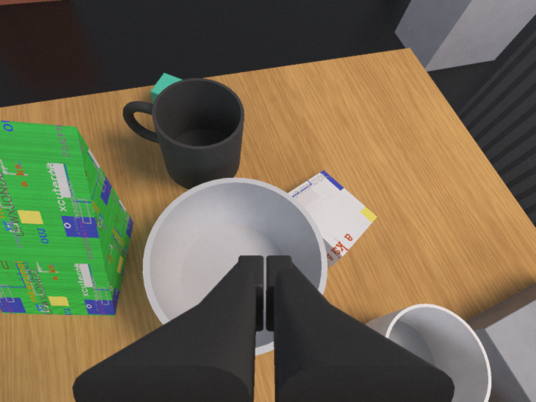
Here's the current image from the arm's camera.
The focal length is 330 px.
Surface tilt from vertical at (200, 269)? About 90°
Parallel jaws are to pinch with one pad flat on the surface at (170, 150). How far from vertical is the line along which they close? About 90°
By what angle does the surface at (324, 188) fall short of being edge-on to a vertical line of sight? About 66°
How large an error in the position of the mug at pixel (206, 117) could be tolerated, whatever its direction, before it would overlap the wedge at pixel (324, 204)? About 5.9 centimetres
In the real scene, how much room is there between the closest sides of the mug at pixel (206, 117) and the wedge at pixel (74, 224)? About 5.8 centimetres
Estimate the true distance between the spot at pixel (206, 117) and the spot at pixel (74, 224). About 18.0 centimetres
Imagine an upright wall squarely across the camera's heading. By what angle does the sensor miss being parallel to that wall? About 63°
